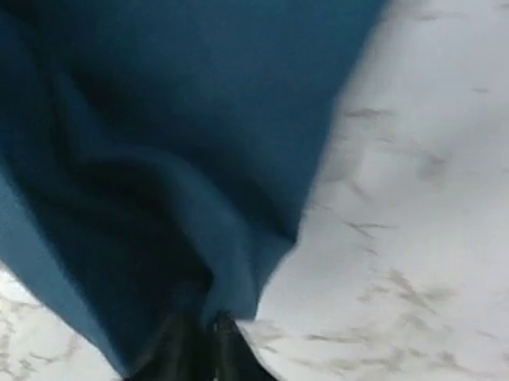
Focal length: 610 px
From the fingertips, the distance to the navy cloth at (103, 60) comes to 8.3 cm.
